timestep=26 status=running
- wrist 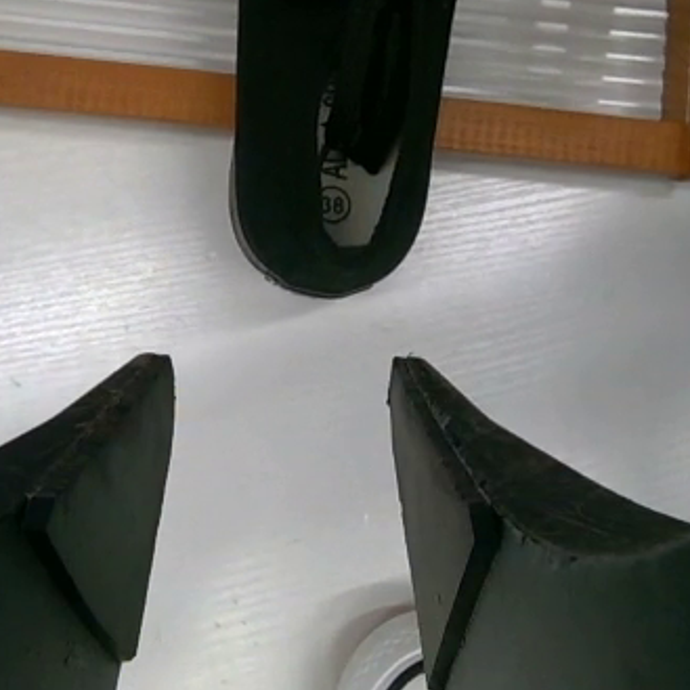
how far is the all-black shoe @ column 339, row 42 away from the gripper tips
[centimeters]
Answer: 12.7 cm
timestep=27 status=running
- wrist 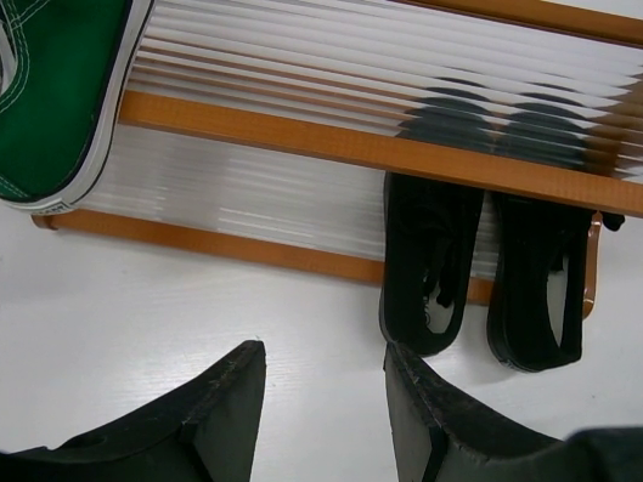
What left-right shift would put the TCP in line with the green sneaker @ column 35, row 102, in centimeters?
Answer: 14.7 cm left
